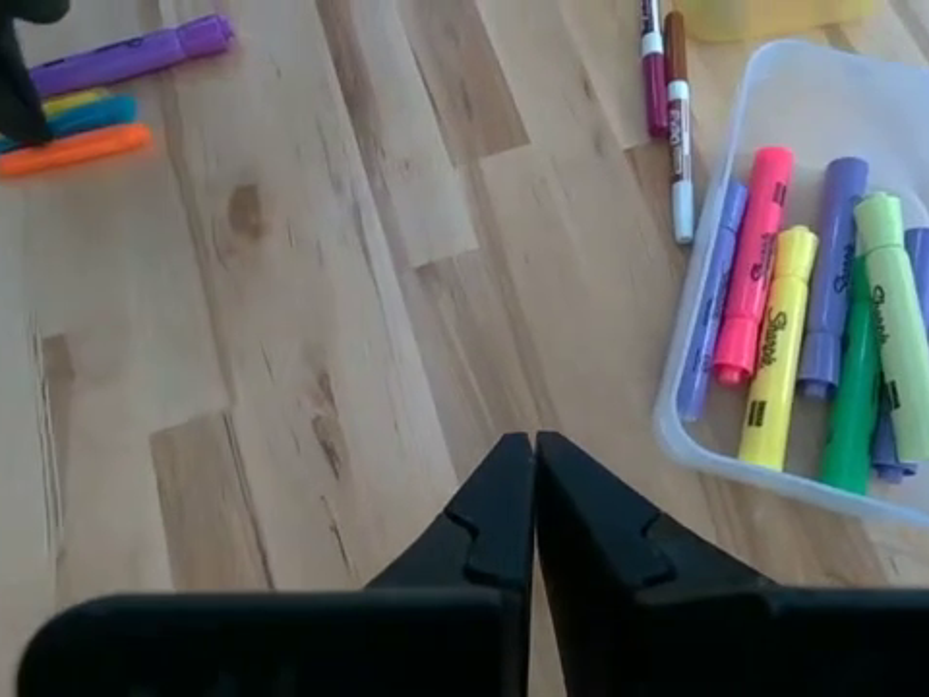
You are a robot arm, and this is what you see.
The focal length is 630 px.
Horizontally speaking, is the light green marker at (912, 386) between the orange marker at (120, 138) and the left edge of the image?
No
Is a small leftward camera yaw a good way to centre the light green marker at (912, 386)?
No
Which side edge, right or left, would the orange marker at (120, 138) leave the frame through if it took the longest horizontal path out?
Right
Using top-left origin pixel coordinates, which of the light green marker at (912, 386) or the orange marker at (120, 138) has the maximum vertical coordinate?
The light green marker
